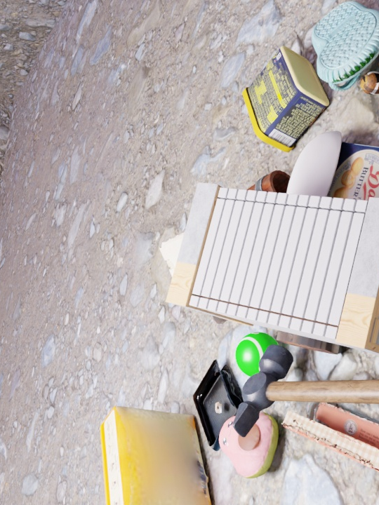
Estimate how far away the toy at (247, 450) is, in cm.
89.6
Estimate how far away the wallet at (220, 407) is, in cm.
100.1
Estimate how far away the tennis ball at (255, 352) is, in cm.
91.6
